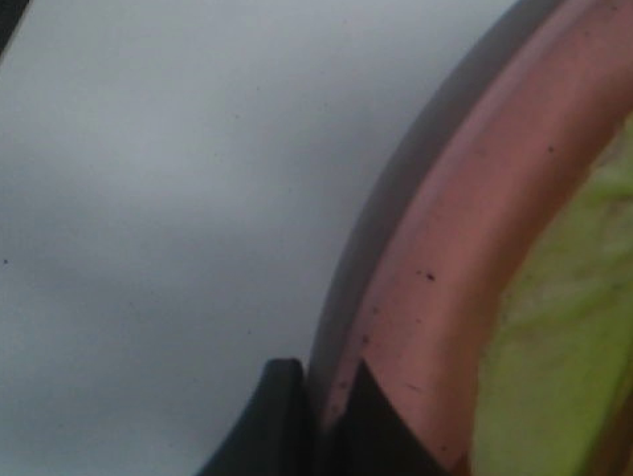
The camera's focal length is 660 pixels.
> Estimate the distance from the camera to the pink plate at [442, 245]. Tell me briefly.
Its depth is about 4.7 in.
> How distant is the pink plate at [442, 245] from the spot at pixel [137, 371]? Tell me briefly.
Close to 6.5 in.
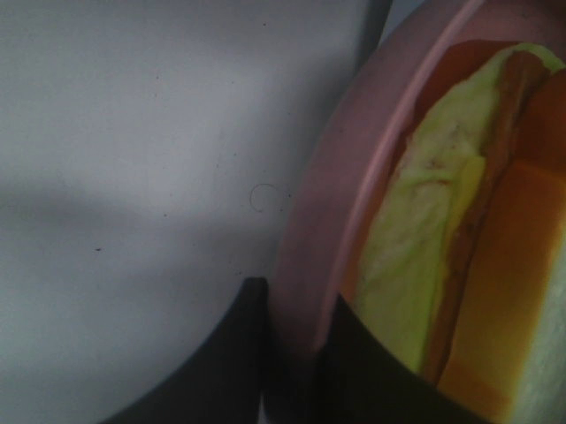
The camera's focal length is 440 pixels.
> Estimate the distance from the camera to the round pink plate at [332, 195]. Tell me briefly.
Its depth is about 3.4 in.
> How distant is the spot at pixel [96, 377] from the round pink plate at [332, 195]? Tell me briefly.
Close to 5.6 in.
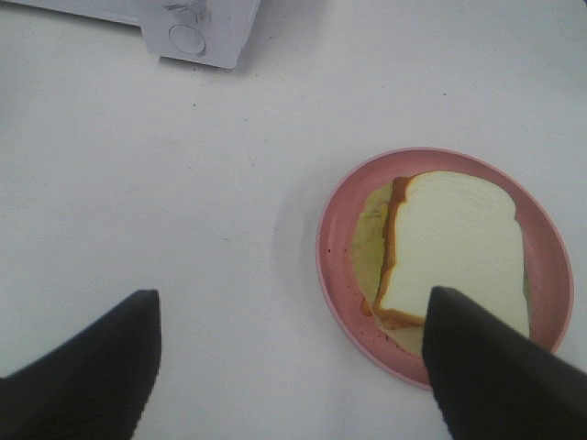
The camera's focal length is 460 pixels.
> Estimate the distance from the camera to the sandwich at [449, 248]. Tell me briefly.
Its depth is about 13.9 in.
> How distant is the sandwich at [449, 248] from the pink plate at [335, 230]? Tell me briefly.
Close to 3.8 in.
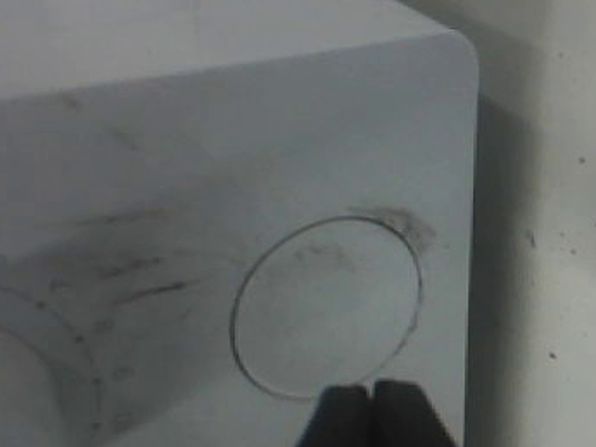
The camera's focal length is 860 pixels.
> Estimate the distance from the camera to the round button at [329, 299]. Tell me briefly.
Its depth is about 5.8 in.
> How distant is the spot at pixel [529, 78] from the spot at pixel [225, 49]? Tell me briefly.
Close to 2.4 in.
